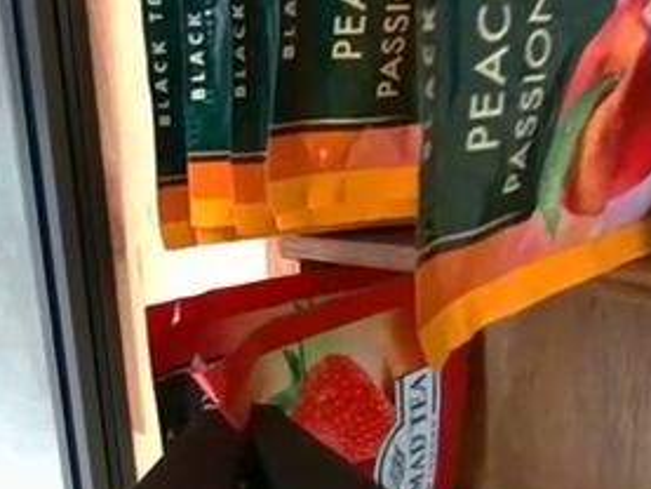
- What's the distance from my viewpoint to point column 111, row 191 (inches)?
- Close to 9.5 in.
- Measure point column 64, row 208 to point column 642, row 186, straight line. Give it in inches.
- Estimated: 7.1 in.
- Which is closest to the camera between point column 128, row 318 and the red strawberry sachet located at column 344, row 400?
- The red strawberry sachet located at column 344, row 400 is closer to the camera.
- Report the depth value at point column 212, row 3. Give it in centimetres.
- 11.5 cm, roughly.
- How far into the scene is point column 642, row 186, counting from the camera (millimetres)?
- Roughly 101 mm from the viewpoint.
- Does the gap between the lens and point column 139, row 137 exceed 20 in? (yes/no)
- No.
